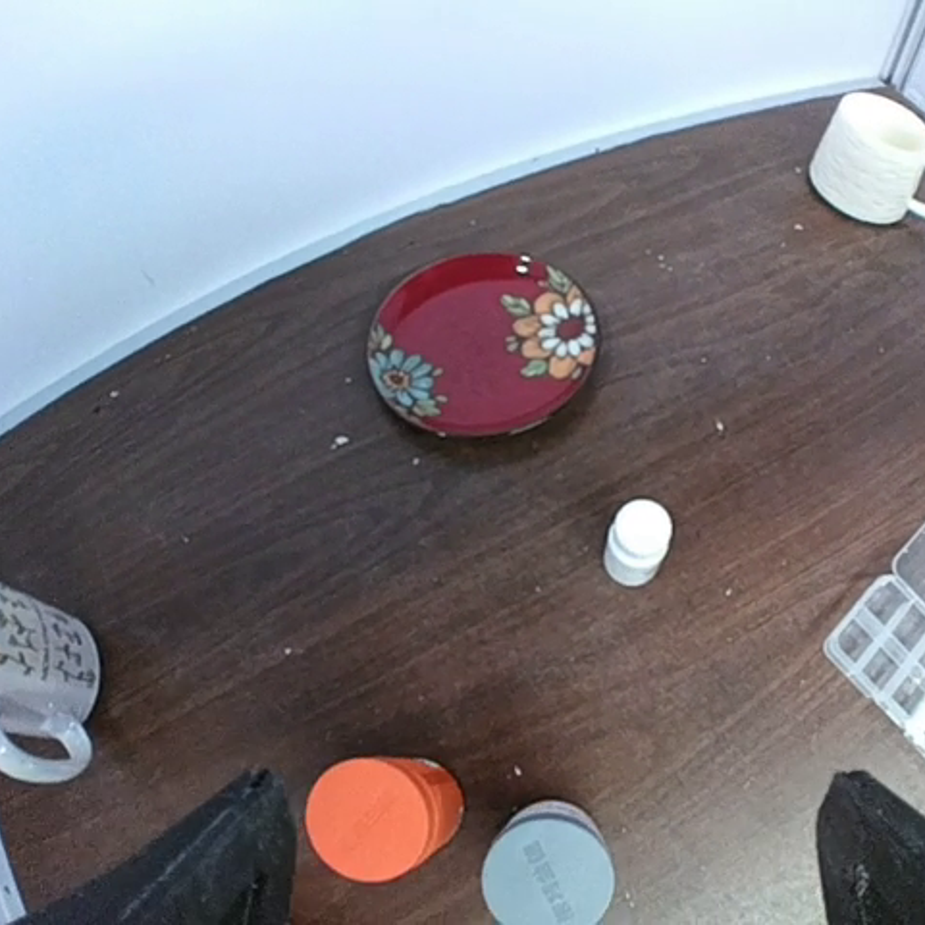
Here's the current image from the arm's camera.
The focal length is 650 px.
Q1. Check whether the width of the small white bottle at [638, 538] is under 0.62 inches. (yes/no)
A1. No

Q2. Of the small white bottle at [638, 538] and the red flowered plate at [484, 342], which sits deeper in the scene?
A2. The red flowered plate

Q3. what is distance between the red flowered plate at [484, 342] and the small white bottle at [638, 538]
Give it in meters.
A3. 0.192 meters

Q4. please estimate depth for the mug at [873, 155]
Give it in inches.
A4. 17.7 inches

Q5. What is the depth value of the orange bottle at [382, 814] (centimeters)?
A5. 22.8 centimeters

